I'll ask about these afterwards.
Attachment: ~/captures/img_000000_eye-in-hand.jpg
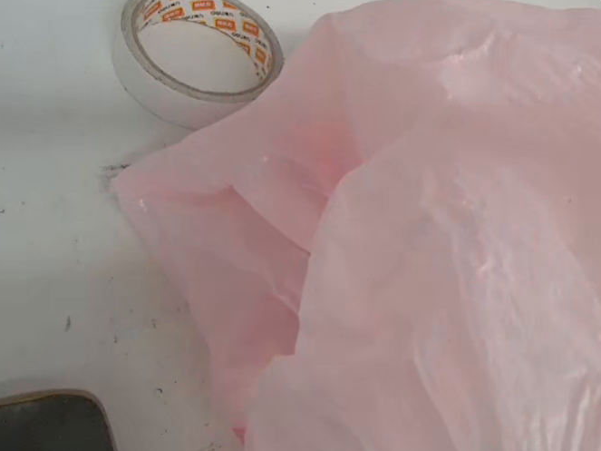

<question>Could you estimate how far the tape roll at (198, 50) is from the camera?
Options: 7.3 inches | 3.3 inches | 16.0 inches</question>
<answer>16.0 inches</answer>
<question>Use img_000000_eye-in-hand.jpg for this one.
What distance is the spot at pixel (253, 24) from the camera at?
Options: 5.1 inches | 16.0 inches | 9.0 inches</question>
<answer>16.0 inches</answer>
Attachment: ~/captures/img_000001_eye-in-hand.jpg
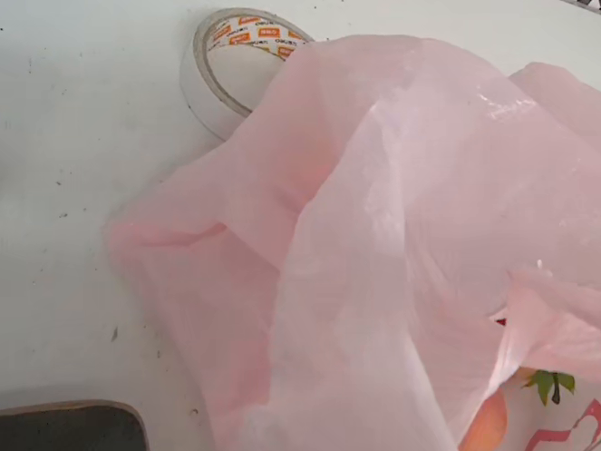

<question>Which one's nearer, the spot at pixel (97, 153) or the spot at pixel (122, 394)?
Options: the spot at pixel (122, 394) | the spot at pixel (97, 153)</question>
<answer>the spot at pixel (122, 394)</answer>
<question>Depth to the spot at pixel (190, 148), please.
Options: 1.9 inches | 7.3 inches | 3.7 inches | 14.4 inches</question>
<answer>14.4 inches</answer>
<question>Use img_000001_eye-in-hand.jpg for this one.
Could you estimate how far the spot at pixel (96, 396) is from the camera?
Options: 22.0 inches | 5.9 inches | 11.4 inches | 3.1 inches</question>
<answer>11.4 inches</answer>
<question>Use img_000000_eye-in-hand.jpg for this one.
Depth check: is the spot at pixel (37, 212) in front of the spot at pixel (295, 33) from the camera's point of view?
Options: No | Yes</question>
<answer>Yes</answer>
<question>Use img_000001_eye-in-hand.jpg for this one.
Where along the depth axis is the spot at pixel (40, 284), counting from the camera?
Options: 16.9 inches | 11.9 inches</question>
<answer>11.9 inches</answer>
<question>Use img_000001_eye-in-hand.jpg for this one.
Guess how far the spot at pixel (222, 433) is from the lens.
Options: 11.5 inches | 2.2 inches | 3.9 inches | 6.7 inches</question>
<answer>11.5 inches</answer>
